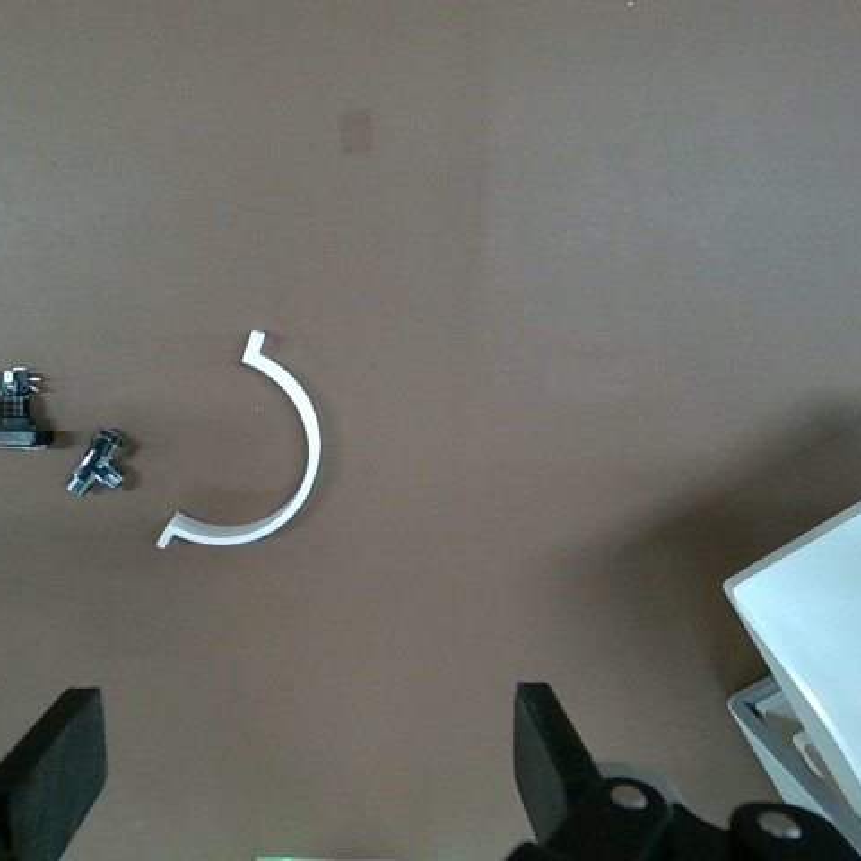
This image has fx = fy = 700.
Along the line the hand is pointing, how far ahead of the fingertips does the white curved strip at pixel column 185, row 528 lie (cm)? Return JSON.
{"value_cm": 41.1}
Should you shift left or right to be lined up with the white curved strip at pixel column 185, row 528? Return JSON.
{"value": "left"}
